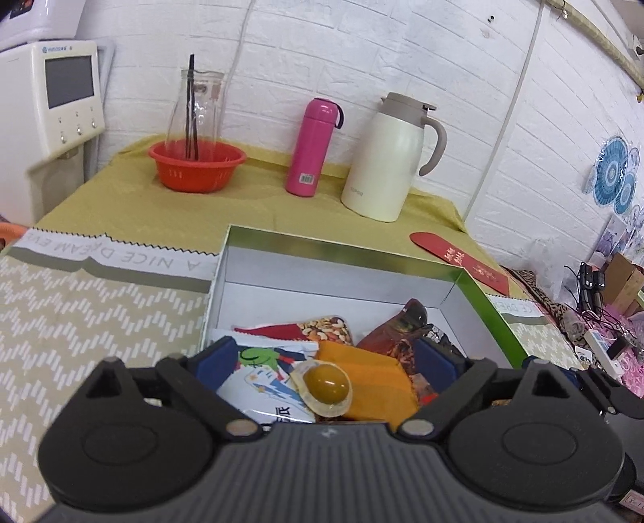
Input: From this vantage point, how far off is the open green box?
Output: 30.6 centimetres
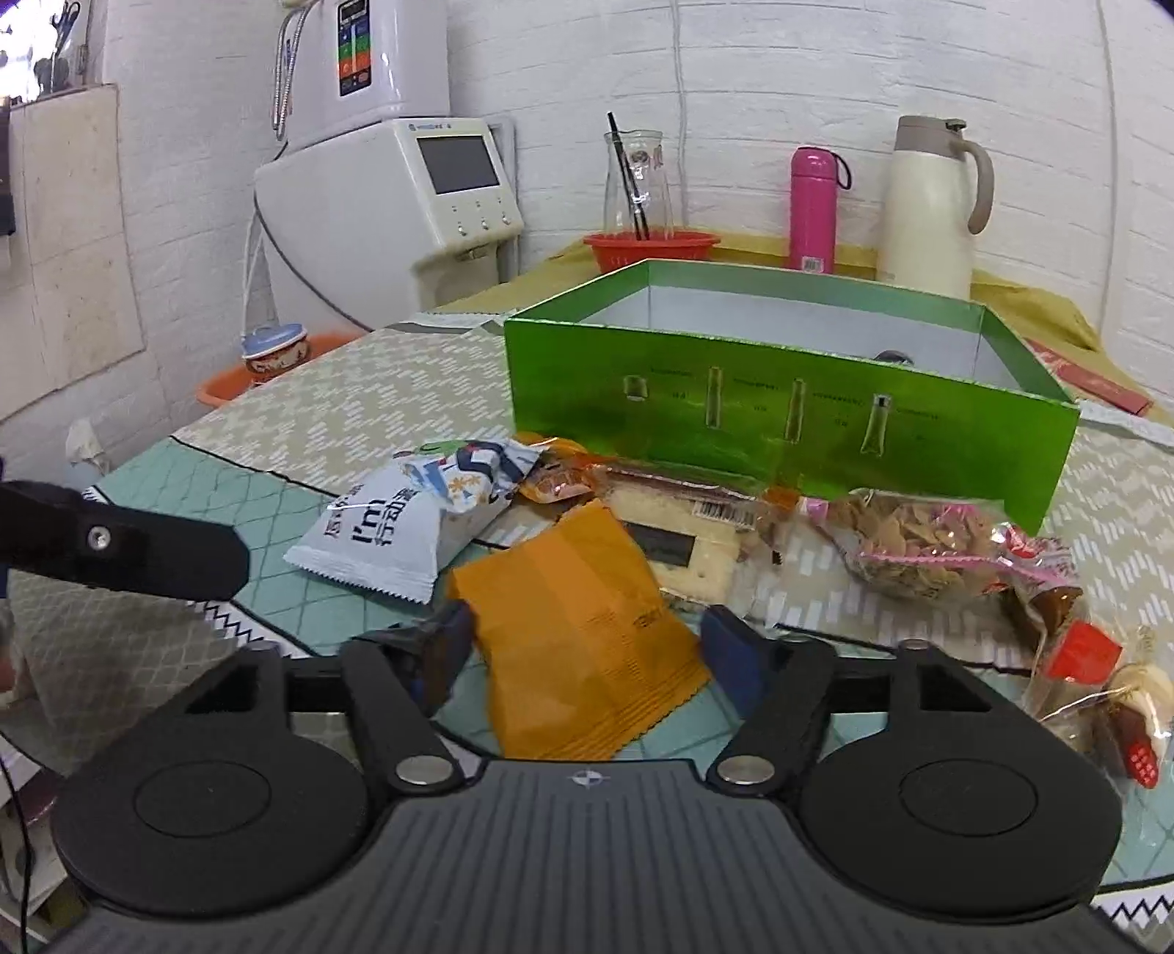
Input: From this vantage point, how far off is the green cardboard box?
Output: 22.1 centimetres
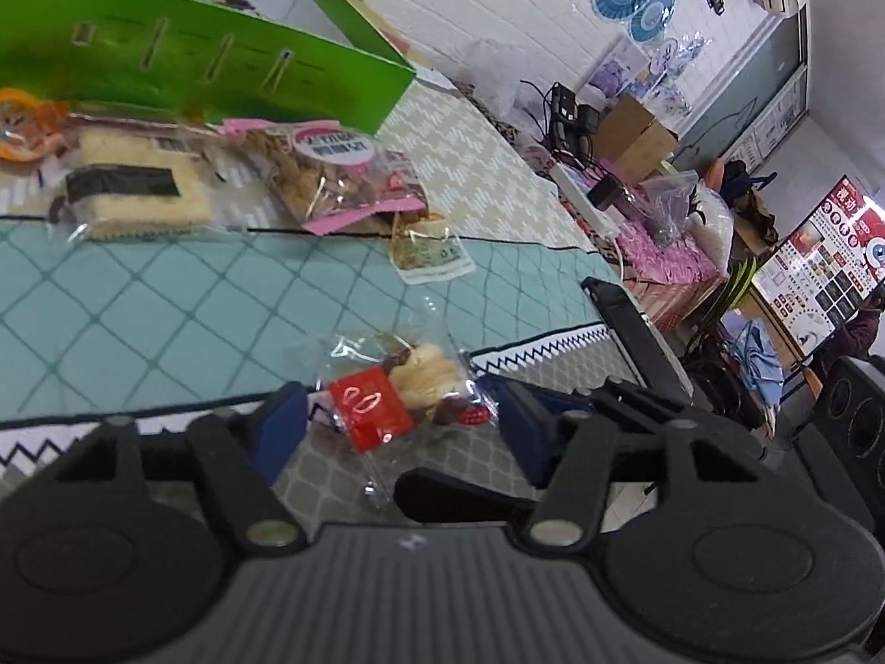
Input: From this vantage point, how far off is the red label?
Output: 16.5 centimetres
